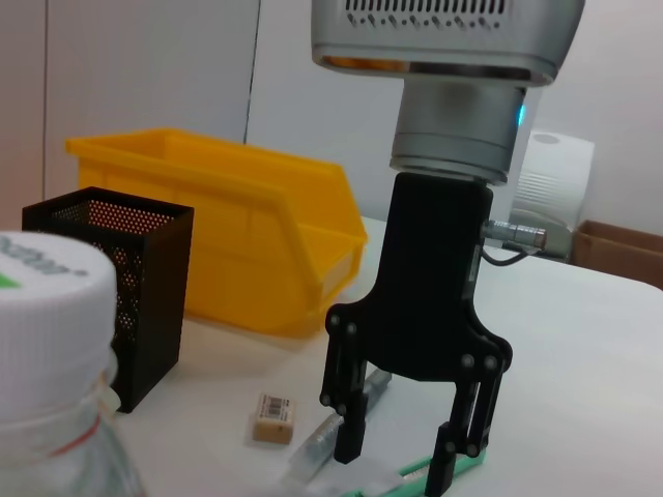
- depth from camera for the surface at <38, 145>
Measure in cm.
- 58.0 centimeters from the camera.
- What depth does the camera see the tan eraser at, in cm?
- Somewhere near 36.5 centimeters.
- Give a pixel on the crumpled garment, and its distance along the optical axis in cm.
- I don't see any crumpled garment in this image.
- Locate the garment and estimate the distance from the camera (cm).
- I can't spot any garment.
